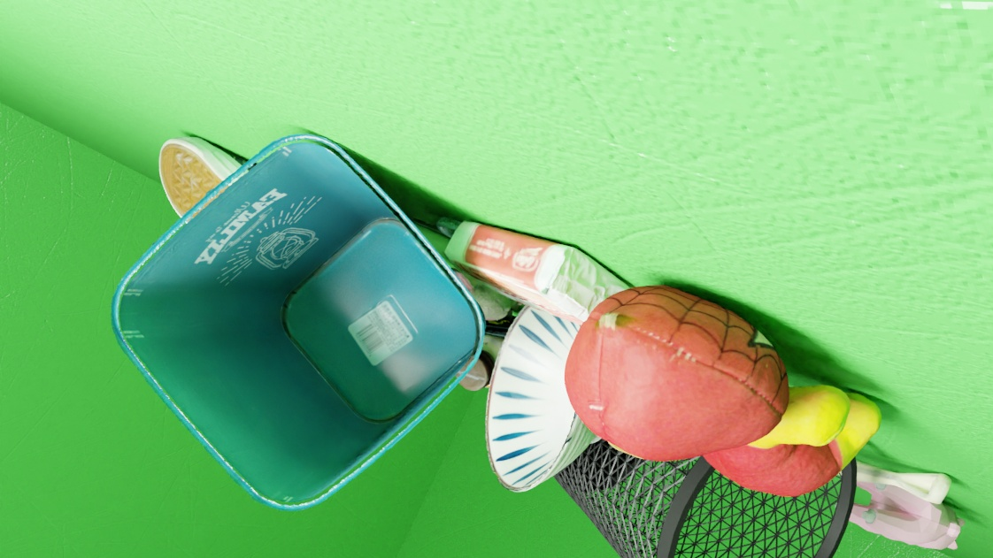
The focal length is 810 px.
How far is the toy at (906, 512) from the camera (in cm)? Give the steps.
Opposite edges: (855, 504), (958, 535)
True size ~ 12.1 cm
Apparent size = sqrt((958 - 855)**2 + (535 - 504)**2) = 108 px
Depth = focal length * true size / apparent size = 810 * 12.1 / 108 = 90.8 cm
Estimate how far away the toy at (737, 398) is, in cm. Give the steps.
Opposite edges: (577, 332), (847, 466)
True size ~ 18.2 cm
Apparent size = sqrt((847 - 577)**2 + (466 - 332)**2) = 301 px
Depth = focal length * true size / apparent size = 810 * 18.2 / 301 = 49.0 cm
